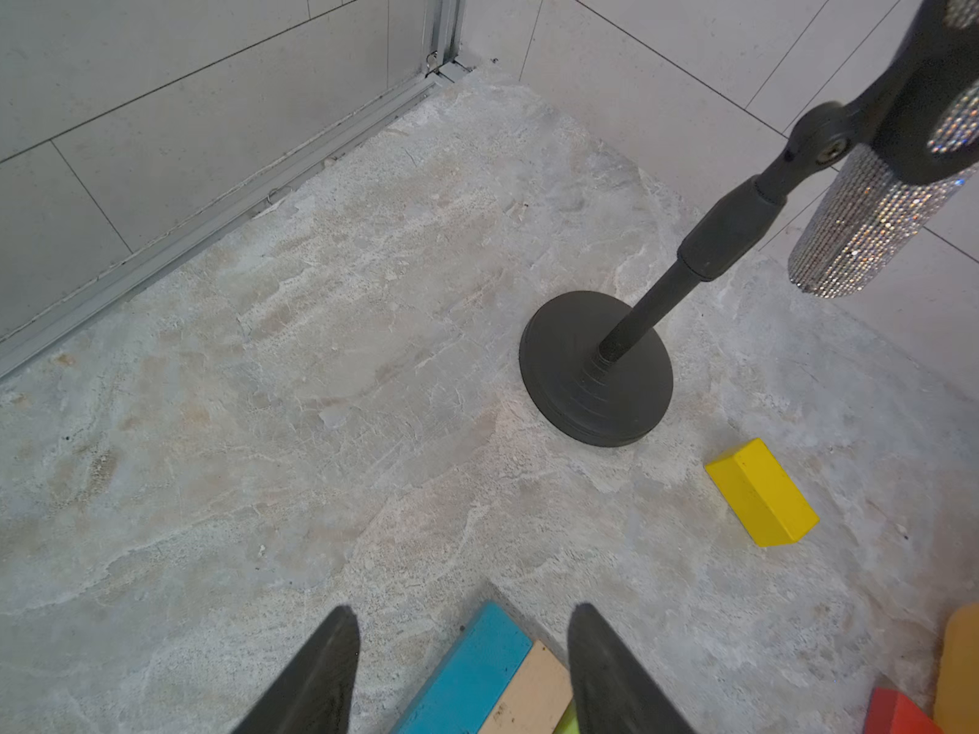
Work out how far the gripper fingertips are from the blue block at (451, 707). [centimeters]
approximately 13.4cm
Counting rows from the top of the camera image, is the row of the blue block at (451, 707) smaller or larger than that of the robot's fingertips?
larger
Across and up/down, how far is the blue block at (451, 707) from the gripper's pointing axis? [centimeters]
0.6cm left and 12.6cm down
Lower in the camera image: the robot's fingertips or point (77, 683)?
point (77, 683)
